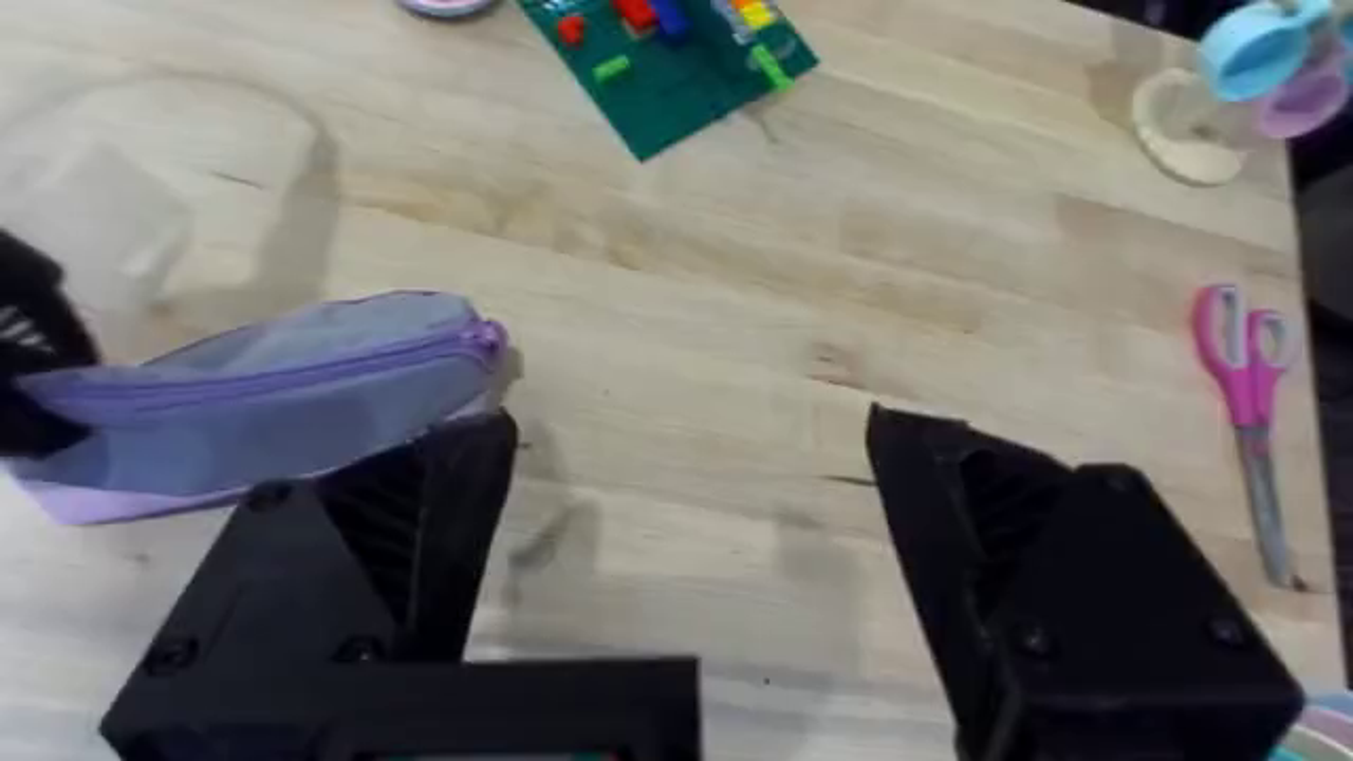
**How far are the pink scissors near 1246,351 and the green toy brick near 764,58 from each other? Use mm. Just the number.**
405

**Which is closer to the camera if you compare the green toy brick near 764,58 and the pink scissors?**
green toy brick

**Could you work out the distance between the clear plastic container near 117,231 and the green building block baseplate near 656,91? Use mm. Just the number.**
324

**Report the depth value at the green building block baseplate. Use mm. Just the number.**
513

